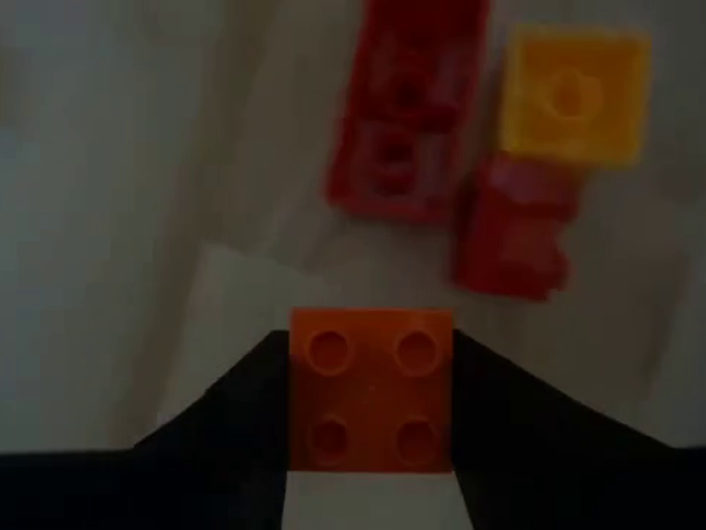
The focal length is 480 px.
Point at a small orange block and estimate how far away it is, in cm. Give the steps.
Pixel: (369, 354)
Edges: (369, 471), (371, 309)
Size in the image = sqrt((371 - 369)^2 + (471 - 309)^2) = 162 px
Actual size ≈ 3.0 cm
Distance = focal length * actual size / size in the image = 480 * 3.0 / 162 = 8.9 cm
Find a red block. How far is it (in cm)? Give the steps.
Pixel: (415, 71)
Edges: (347, 93), (467, 116)
Size in the image = sqrt((467 - 347)^2 + (116 - 93)^2) = 122 px
Actual size ≈ 3.1 cm
Distance = focal length * actual size / size in the image = 480 * 3.1 / 122 = 12.2 cm
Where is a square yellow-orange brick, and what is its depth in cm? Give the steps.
Pixel: (575, 68)
Edges: (505, 89), (646, 103)
Size in the image = sqrt((646 - 505)^2 + (103 - 89)^2) = 142 px
Actual size ≈ 3.4 cm
Distance = focal length * actual size / size in the image = 480 * 3.4 / 142 = 11.5 cm
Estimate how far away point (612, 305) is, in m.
0.137
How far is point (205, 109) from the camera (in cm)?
15.4
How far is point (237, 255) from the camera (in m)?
0.152
